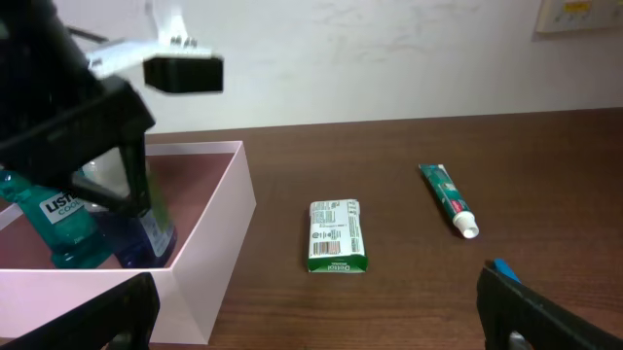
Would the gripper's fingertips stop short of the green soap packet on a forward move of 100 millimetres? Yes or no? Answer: yes
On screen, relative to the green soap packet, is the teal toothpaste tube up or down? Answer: up
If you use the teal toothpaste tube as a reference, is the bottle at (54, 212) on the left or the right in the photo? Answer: left
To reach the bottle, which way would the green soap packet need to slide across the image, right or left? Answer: left
